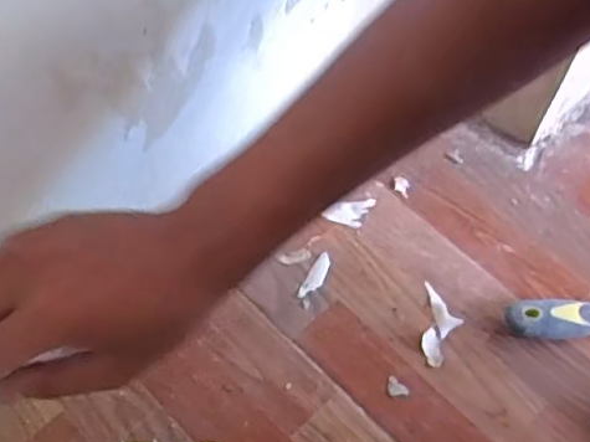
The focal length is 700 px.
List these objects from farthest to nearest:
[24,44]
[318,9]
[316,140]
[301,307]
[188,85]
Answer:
[301,307], [318,9], [188,85], [24,44], [316,140]

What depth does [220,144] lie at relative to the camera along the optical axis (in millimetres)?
533

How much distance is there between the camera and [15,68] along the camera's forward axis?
365 millimetres

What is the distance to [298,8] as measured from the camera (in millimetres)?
518

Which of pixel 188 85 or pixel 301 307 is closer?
pixel 188 85

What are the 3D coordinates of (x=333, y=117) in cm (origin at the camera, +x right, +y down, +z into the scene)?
(1.7, -4.5, 31.1)

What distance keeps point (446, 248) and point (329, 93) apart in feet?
1.16

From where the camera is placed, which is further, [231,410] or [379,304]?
[379,304]

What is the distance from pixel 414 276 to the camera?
0.62 meters

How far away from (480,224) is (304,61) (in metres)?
0.23

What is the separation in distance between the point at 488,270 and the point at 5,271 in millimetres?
439

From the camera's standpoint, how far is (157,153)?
49.5cm

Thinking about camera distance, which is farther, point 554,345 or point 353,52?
point 554,345

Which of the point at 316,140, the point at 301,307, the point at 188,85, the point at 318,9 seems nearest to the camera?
the point at 316,140

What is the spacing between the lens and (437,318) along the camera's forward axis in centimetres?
59.6

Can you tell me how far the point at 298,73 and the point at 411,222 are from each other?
18.0 cm

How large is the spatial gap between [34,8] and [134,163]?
15.1 cm

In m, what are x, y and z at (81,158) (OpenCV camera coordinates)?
(-0.137, -0.039, 0.445)

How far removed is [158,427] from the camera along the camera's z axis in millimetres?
531

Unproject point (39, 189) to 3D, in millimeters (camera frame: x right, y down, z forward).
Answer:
(-158, -19, 429)

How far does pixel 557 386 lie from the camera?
1.864 ft

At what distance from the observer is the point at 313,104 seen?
315mm

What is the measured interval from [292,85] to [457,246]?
0.21 m
